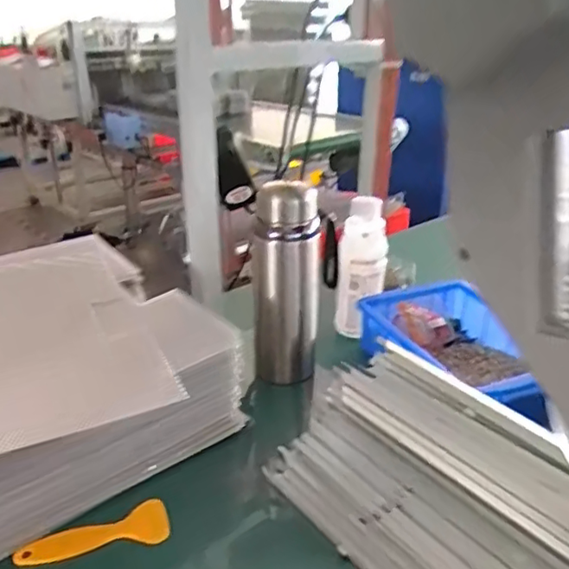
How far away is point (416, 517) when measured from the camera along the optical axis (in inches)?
20.16

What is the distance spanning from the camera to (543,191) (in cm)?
18.2

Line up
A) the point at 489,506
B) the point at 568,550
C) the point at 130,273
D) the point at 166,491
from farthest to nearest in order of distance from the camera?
the point at 130,273, the point at 166,491, the point at 489,506, the point at 568,550

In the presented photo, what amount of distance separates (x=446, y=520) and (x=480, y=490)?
3.8 cm

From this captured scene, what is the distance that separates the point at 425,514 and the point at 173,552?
278mm

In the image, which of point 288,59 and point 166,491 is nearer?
point 166,491

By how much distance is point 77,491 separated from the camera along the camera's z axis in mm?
529

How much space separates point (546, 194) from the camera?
182 mm

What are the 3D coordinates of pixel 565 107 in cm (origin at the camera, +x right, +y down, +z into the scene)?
(7.9, -5.0, 16.6)

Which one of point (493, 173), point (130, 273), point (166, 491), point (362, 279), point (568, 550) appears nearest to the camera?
point (493, 173)

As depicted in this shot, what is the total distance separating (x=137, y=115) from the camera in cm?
267.7

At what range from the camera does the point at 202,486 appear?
0.654 m

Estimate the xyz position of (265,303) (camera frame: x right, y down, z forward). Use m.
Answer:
(-0.023, 0.023, 0.698)

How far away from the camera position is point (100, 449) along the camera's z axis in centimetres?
52.5

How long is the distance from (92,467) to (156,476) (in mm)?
84

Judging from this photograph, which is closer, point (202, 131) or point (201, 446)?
point (201, 446)

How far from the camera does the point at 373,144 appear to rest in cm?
95.6

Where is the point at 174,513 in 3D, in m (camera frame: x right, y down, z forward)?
(-0.116, 0.241, 0.625)

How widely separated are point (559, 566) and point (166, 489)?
0.368 metres

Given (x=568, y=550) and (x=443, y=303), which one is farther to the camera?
(x=443, y=303)

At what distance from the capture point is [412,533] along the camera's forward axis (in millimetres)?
507

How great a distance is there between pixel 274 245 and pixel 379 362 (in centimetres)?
17.4

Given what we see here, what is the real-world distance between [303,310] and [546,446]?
31.0cm
